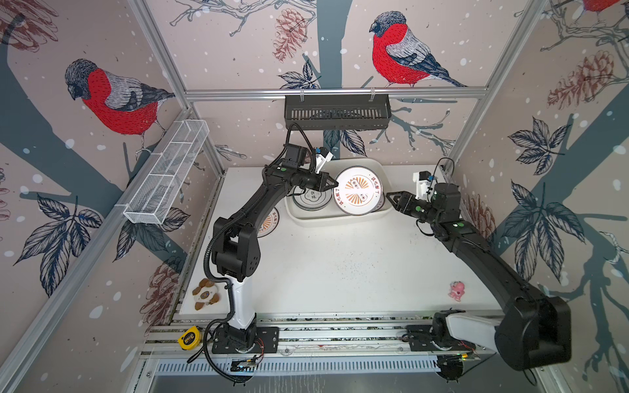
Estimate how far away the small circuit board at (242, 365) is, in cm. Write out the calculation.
True span ≈ 7.8 cm
Endpoints: (230, 365), (255, 365)
Span in pixels = 255 − 230 = 25 px
Focal length ≈ 240 px
Depth = focal length × true span / span in pixels = 240 × 7.8 / 25 = 74.9 cm
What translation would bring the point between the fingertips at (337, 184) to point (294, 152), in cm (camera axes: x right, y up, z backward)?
-13.9, 9.3, 14.3
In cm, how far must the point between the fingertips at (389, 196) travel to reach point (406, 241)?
26.4
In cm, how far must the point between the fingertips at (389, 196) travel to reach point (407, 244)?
27.1
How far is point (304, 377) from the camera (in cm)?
68.9
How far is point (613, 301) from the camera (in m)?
0.548
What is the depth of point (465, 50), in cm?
84.2
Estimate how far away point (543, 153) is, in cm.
70.4
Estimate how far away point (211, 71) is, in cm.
89.9
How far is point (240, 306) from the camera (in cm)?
59.6
